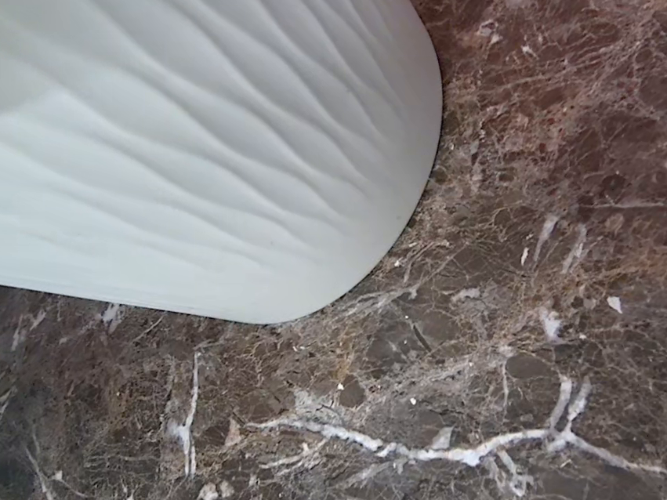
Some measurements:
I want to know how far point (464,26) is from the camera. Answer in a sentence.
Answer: Looking through the camera, point (464,26) is about 0.31 metres away.
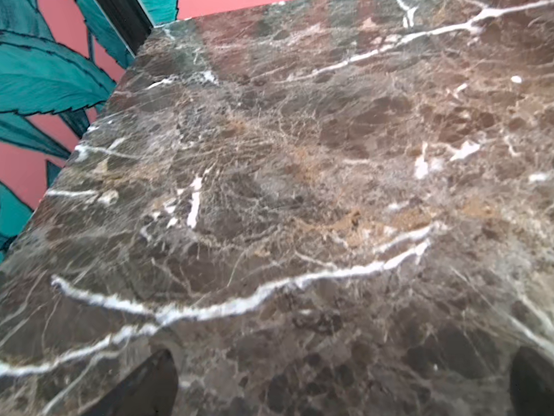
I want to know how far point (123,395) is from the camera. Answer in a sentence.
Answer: Looking through the camera, point (123,395) is about 0.09 metres away.
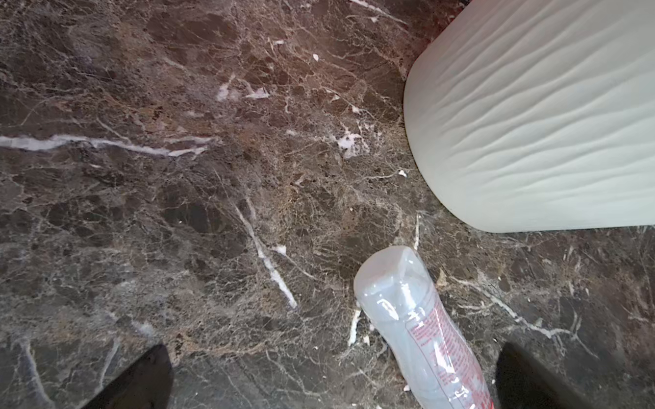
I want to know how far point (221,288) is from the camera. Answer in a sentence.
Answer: Looking through the camera, point (221,288) is about 0.24 metres away.
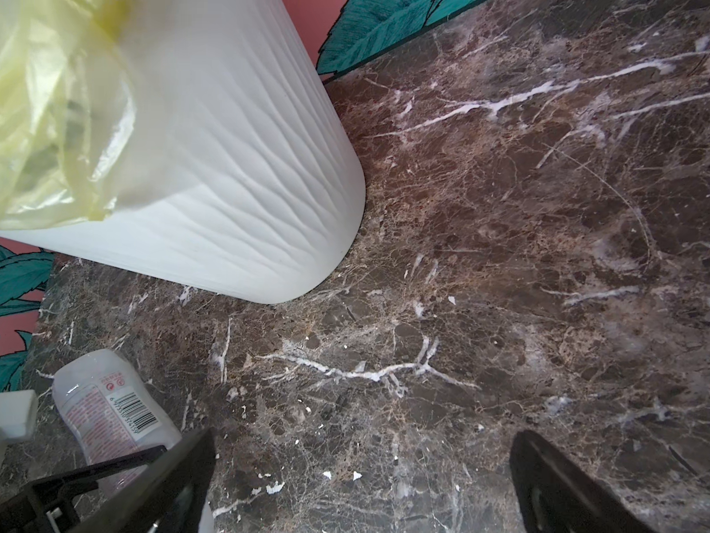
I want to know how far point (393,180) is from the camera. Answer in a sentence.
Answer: Looking through the camera, point (393,180) is about 0.33 metres away.
